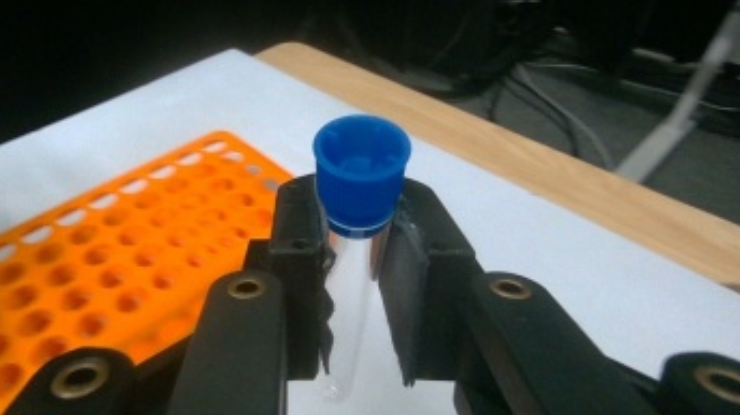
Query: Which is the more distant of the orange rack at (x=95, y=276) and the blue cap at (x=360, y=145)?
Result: Farther: the orange rack
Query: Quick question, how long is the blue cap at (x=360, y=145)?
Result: around 1.9 cm
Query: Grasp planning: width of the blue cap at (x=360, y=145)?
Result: Somewhere near 1.3 cm.
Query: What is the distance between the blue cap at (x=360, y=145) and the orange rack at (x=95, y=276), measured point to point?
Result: Roughly 23.9 cm in a straight line.
